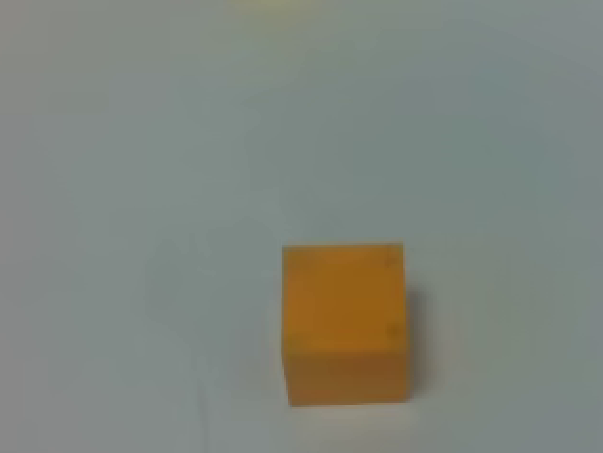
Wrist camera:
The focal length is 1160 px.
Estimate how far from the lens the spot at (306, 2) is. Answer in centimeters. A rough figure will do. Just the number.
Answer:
52
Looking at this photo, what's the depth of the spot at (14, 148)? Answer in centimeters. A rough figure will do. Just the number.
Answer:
47
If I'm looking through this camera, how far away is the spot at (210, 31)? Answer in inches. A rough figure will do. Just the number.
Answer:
20
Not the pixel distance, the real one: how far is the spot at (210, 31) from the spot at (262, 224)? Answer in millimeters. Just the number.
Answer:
108
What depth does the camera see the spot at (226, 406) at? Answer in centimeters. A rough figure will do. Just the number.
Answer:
40
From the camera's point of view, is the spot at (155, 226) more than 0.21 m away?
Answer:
Yes.
